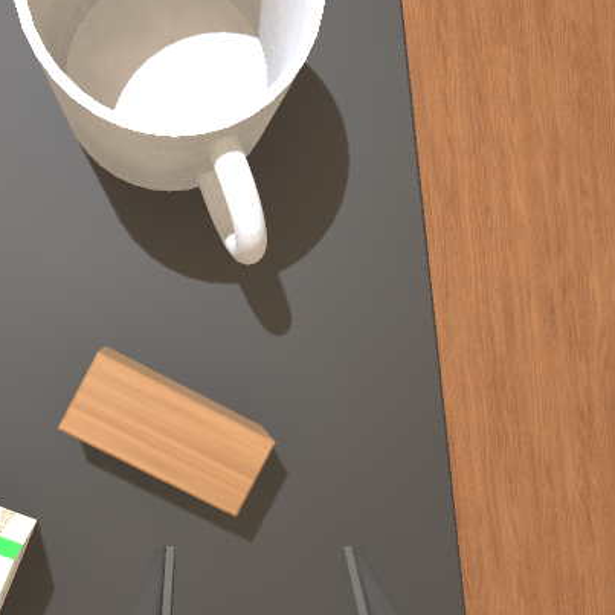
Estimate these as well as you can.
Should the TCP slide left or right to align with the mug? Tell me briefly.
The mug? left.
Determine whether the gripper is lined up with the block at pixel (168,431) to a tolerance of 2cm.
Nope.
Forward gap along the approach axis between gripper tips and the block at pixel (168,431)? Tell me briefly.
That'd be 8.9cm.
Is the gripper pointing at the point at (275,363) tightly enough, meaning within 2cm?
Nope.
